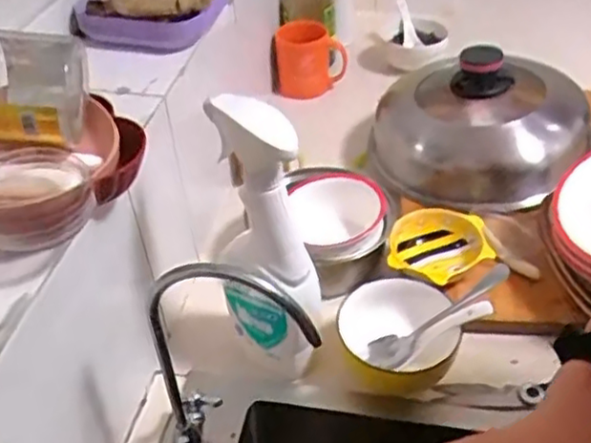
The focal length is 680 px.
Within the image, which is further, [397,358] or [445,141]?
[445,141]

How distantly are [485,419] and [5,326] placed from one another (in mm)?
432

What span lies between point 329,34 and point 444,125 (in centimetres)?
33.4

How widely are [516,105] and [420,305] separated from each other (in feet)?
1.261

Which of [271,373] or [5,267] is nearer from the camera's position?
[5,267]

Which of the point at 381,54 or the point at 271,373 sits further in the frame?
the point at 381,54

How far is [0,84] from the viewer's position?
0.579 m

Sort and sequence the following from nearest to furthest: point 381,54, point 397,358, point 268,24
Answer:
point 397,358
point 268,24
point 381,54

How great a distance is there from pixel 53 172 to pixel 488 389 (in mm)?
444

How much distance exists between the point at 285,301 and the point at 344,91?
0.774 meters

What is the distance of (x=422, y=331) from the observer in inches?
25.70

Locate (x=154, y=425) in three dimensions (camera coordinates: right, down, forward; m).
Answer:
(-0.136, 0.196, 0.646)

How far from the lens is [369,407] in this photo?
640 millimetres

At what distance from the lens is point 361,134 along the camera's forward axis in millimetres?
1019

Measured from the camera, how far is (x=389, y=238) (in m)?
0.756

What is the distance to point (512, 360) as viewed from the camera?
0.689 metres

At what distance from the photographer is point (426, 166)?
2.931ft

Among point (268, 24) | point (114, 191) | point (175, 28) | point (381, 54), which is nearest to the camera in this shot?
point (114, 191)

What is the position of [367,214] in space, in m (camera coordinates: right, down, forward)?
(0.088, -0.009, 0.826)

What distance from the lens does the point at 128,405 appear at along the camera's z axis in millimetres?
678

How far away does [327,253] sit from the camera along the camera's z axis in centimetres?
71.3

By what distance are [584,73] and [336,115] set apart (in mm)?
600

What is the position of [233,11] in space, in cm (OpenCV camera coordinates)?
(-8.2, -27.8, 89.9)
